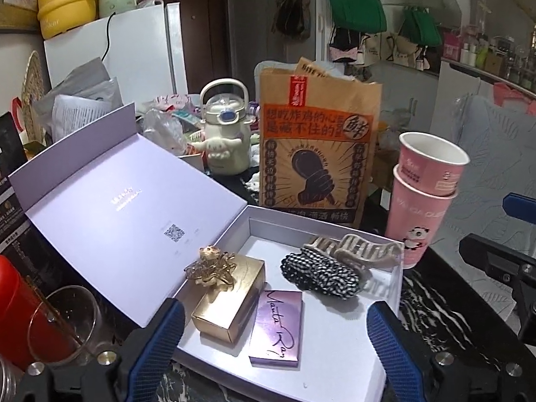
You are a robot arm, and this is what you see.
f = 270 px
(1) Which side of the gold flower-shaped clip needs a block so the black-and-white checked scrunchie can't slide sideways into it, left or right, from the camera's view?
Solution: right
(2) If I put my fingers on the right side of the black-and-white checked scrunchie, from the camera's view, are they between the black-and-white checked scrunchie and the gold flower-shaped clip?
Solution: no
